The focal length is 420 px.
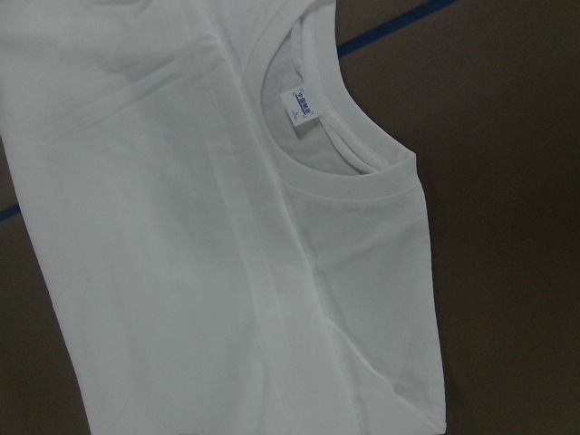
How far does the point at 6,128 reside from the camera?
44.5cm

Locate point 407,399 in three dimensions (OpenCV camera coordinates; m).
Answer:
(0.088, 0.139, 0.318)

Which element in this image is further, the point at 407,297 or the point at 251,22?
the point at 251,22

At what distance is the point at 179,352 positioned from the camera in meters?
0.37

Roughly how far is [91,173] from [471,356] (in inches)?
14.62

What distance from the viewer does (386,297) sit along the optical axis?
32.6cm

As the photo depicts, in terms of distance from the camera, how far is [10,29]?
1.463 feet

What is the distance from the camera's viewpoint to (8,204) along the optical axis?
44.2 centimetres

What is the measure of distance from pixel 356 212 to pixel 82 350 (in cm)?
29.8

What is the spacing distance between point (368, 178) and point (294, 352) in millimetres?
154

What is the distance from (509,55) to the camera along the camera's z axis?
0.31m

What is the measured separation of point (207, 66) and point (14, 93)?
0.23 meters

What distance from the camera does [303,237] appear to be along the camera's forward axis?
345mm

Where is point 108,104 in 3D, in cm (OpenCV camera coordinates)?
(-17.8, -10.8, 40.7)

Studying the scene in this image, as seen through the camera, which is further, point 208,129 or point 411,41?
point 208,129

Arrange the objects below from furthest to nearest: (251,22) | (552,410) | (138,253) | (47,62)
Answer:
(47,62), (138,253), (251,22), (552,410)

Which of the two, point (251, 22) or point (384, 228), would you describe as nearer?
point (384, 228)

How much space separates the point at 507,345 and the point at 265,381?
189 millimetres

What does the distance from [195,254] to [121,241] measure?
79mm

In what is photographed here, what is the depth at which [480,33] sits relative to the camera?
0.31 m

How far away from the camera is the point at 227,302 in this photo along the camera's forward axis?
36.3 cm

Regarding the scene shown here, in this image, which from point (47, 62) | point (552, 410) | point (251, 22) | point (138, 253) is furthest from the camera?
point (47, 62)

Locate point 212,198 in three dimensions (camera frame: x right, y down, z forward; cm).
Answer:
(-6.9, -1.5, 37.0)
